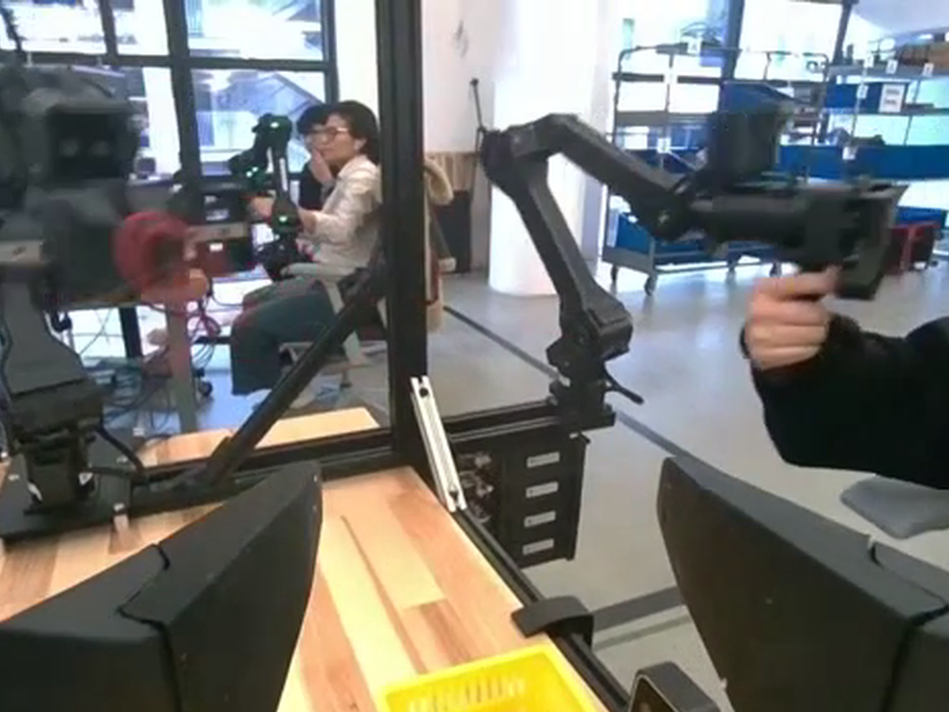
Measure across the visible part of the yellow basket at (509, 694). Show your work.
Actual size: about 11.4 cm
Edge pixels: (386, 689), (582, 689)
Size in pixels = 582 - 386 = 196 px
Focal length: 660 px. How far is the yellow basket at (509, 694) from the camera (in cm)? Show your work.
Depth = focal length * actual size / size in pixels = 660 * 11.4 / 196 = 38.4 cm
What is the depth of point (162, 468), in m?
0.719
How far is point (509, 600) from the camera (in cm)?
54.3
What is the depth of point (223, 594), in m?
0.068
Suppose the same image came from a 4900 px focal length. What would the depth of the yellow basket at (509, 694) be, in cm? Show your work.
Depth = focal length * actual size / size in pixels = 4900 * 11.4 / 196 = 285.0 cm
